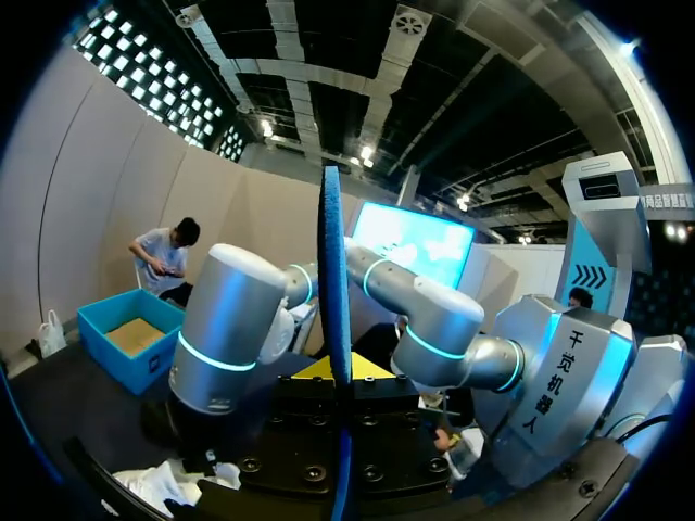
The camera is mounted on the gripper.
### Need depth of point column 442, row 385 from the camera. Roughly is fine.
34 cm

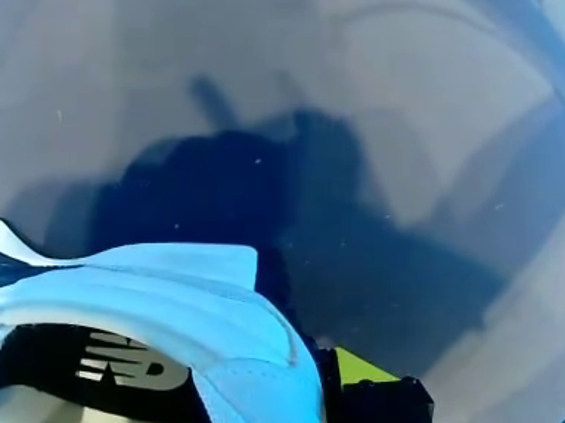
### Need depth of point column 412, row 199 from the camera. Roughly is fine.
17 cm

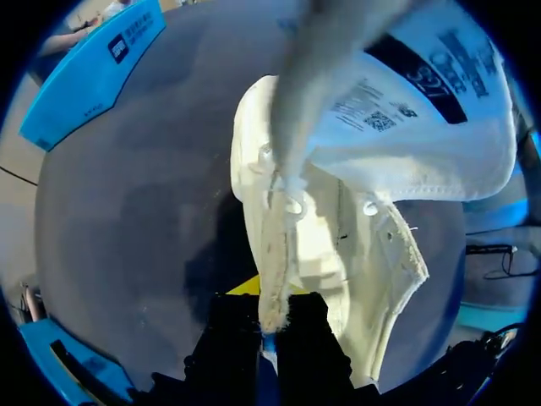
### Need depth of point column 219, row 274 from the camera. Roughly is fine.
15 cm

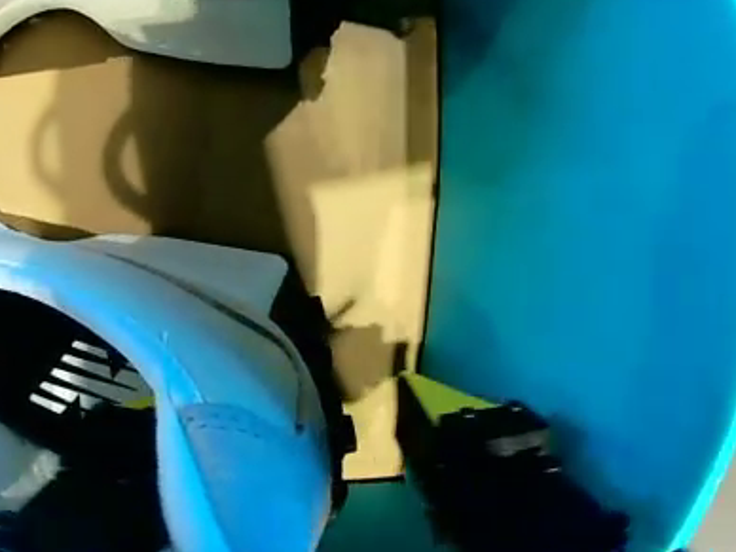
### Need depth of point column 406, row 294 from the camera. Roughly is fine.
17 cm

